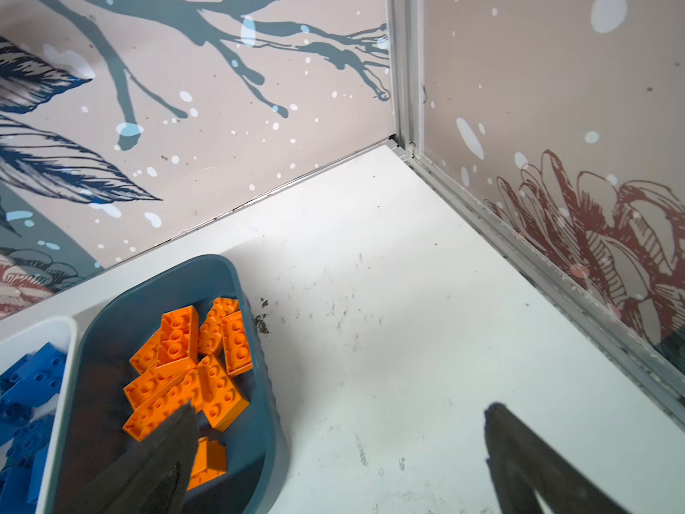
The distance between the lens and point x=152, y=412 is 0.28 m.
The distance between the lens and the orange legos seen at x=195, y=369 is 0.29 m.
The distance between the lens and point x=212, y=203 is 0.49 m.
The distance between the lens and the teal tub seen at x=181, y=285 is 0.33 m.
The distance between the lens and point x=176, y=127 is 0.41 m.
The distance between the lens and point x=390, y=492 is 0.22 m.
